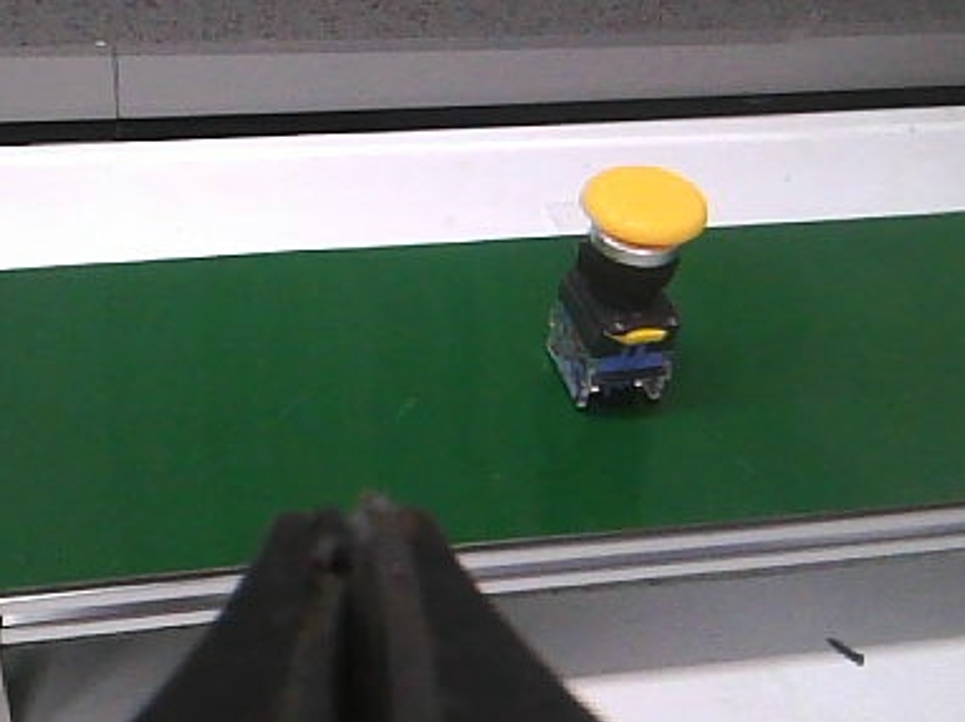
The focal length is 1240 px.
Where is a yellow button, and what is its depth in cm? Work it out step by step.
Position in the image: (645, 205)
Opposite edges: (584, 208), (706, 208)
Span in pixels = 706 - 584 = 122 px
Physical span ~ 3.6 cm
Depth = focal length * physical span / span in pixels = 1240 * 3.6 / 122 = 36.6 cm
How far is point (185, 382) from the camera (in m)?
0.410
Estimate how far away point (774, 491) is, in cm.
38.5
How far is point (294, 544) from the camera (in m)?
0.108
